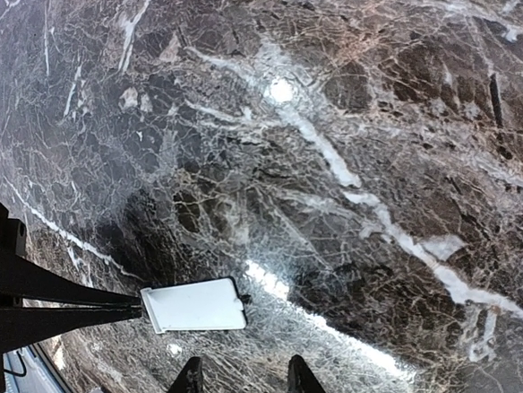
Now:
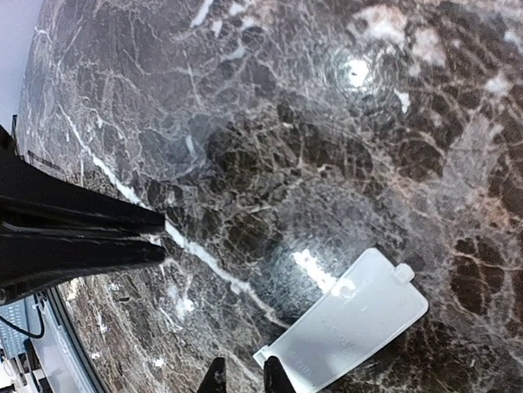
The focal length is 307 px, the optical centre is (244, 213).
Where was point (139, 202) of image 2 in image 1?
[58, 229]
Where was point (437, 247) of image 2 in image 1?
[166, 203]
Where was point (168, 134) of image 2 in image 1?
[64, 182]
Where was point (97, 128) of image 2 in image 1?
[30, 188]
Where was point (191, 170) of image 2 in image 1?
[76, 200]
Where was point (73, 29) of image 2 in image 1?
[4, 117]
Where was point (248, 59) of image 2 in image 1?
[87, 132]
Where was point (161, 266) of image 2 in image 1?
[76, 265]
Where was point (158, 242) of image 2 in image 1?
[72, 250]
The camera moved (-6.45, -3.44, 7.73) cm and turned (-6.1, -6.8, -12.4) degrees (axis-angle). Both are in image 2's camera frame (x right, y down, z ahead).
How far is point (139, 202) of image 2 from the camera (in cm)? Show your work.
In image 1: (58, 229)
Lens distortion: too large to triangulate
Estimated depth ≈ 15.1 cm
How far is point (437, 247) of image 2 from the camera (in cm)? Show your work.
In image 1: (166, 203)
Lens distortion: too large to triangulate
Estimated depth ≈ 6.6 cm
